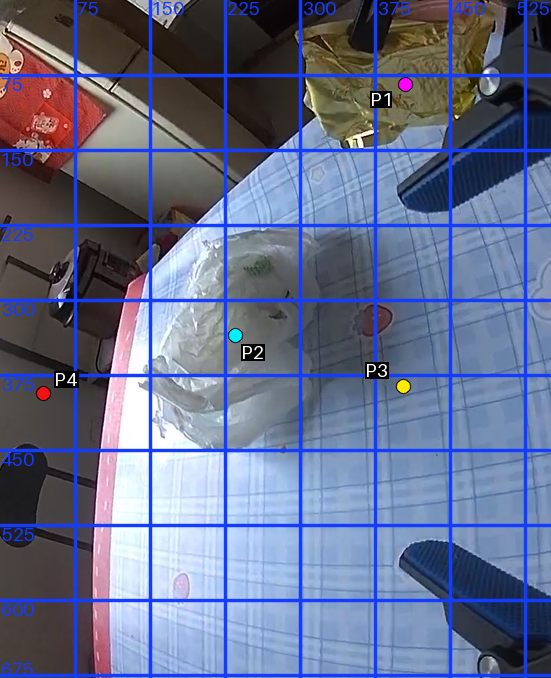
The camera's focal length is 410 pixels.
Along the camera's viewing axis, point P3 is 9.8 inches out.
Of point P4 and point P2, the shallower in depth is point P2.
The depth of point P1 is 8.7 inches.
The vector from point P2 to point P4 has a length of 48.5 inches.
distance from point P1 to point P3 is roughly 7.8 inches
